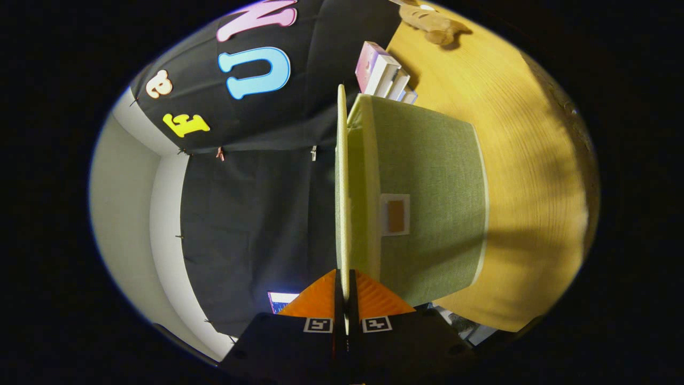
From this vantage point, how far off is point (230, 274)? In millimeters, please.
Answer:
About 871 millimeters.
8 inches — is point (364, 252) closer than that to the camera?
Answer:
yep
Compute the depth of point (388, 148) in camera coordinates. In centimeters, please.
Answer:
Point (388, 148) sits about 15.3 centimeters away.
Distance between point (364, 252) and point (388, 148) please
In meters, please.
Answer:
~0.110 meters
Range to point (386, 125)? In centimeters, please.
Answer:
15.3 centimeters, roughly.
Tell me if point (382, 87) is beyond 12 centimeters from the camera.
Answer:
yep
